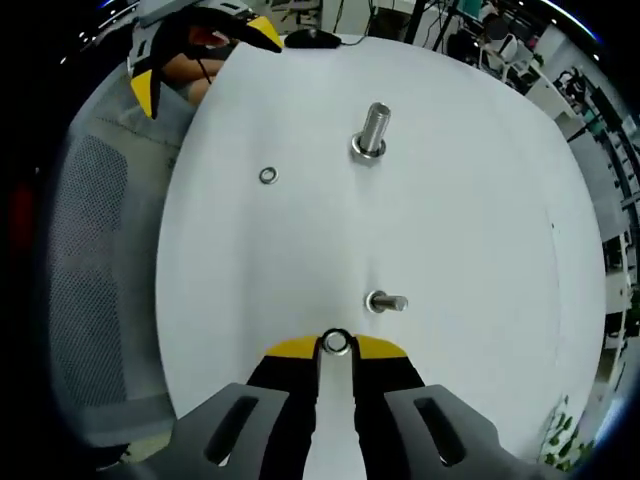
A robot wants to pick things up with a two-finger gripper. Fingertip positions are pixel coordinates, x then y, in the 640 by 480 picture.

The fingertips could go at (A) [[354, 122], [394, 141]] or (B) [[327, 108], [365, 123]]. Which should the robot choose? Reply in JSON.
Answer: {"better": "A", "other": "finger_hits_object"}

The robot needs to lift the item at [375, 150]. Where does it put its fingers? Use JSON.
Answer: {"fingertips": [[352, 125], [394, 140]]}

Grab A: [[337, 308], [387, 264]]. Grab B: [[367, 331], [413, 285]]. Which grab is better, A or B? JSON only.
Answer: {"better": "B", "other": "misses"}

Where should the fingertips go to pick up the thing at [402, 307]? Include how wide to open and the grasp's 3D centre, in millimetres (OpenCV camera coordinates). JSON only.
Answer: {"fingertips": [[382, 324], [390, 281]], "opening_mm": 32, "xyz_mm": [43, 42, 146]}

